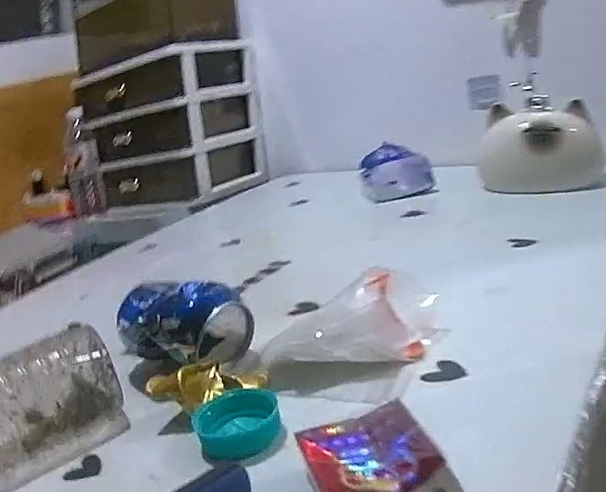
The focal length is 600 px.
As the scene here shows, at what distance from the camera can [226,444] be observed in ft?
0.99

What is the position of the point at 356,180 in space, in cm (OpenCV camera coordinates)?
(8.9, -11.1, 101.6)

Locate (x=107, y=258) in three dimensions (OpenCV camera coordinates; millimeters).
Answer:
(-289, 11, 846)

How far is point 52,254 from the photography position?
101.5 cm

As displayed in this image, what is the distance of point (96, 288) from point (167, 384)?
38.7 cm

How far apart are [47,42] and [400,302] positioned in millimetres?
1365

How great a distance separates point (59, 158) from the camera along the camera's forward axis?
4.665ft

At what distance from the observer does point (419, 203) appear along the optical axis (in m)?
0.78

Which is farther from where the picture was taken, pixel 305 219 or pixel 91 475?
pixel 305 219

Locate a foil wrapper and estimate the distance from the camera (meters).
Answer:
[390, 474], 0.227 meters

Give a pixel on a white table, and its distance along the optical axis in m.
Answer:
(514,278), 0.476 m

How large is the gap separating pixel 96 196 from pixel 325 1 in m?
0.59

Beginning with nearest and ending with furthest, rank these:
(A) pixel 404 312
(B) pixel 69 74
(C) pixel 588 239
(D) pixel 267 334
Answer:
(A) pixel 404 312
(D) pixel 267 334
(C) pixel 588 239
(B) pixel 69 74

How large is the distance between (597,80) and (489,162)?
257mm

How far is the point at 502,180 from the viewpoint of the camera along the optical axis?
2.506 ft

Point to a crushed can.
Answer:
[181, 319]

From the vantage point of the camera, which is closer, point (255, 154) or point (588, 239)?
point (588, 239)

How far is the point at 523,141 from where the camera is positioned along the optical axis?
73.2cm

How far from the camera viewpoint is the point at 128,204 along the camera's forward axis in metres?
1.17

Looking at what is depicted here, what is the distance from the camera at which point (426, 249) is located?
0.59 metres
